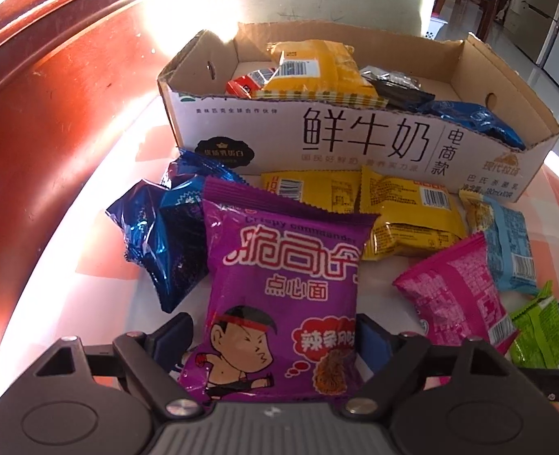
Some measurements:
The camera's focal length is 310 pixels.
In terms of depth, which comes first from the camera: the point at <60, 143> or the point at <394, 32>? the point at <60, 143>
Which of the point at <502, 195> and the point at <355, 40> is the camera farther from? the point at <355, 40>
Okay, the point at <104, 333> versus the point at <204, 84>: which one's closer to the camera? the point at <104, 333>
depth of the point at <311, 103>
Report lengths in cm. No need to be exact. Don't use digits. sixteen centimetres
